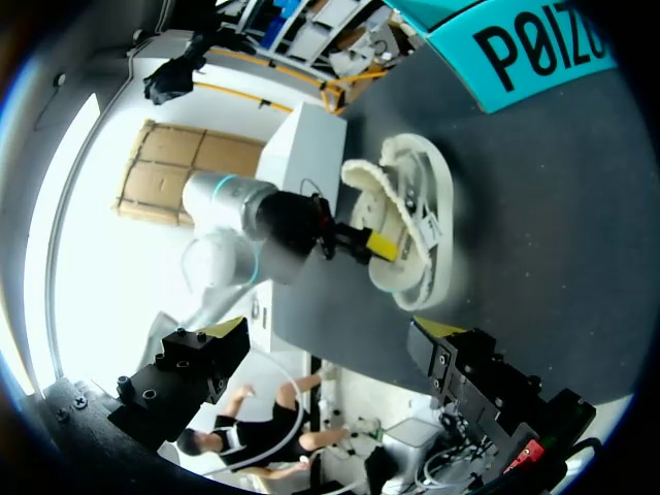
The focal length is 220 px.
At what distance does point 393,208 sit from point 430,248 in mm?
75

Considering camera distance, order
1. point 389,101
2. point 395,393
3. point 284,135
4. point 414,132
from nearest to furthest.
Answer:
point 414,132
point 389,101
point 284,135
point 395,393

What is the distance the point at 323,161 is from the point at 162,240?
140.3 centimetres

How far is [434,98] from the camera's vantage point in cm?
29.5

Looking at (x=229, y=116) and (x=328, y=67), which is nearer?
(x=229, y=116)

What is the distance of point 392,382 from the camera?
292 mm

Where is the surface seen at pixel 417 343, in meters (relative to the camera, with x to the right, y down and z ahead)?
(0.042, 0.047, 0.091)

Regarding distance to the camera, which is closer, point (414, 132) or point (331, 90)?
point (414, 132)

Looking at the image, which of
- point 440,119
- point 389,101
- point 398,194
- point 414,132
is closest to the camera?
point 398,194

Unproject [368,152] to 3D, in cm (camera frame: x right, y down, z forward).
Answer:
(8.5, -20.3, 44.4)

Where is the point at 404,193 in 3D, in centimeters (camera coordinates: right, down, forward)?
(8.2, -5.6, 22.5)

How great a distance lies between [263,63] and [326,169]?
184.6cm

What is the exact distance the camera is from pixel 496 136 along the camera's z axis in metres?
0.202

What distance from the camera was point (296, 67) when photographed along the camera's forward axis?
1.803m

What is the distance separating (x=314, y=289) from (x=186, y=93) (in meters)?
1.498

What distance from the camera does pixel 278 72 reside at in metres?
1.730

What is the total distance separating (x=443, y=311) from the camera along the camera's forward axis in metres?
0.251

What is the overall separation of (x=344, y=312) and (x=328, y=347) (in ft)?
0.331

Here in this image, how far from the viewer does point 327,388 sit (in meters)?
1.564

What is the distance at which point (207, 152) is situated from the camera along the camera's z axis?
1.397m

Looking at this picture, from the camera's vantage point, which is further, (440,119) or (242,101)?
(242,101)

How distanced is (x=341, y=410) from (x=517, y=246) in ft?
5.818

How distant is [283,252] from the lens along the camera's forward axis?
0.248 meters
